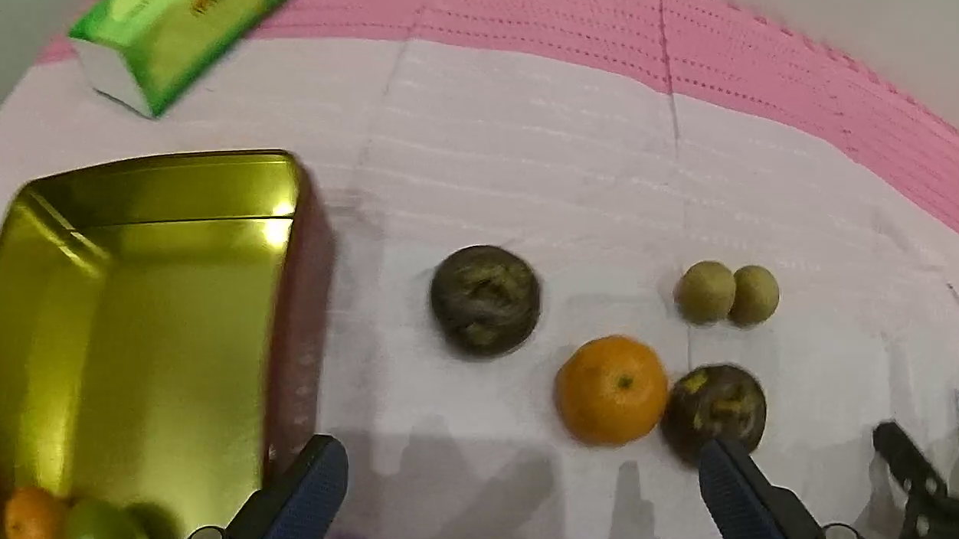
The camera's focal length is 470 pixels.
1. Could you tell me whether the dark wrinkly fruit located at x=482, y=291 would fit into a gap 2 centimetres wide?
No
2. How far away from the viewer does the green fruit located at x=708, y=288 sit?
18 centimetres or so.
3. What's the as-the-crow-flies distance from the green fruit located at x=708, y=288 to the dark wrinkly fruit located at x=482, y=291?
Close to 9 centimetres.
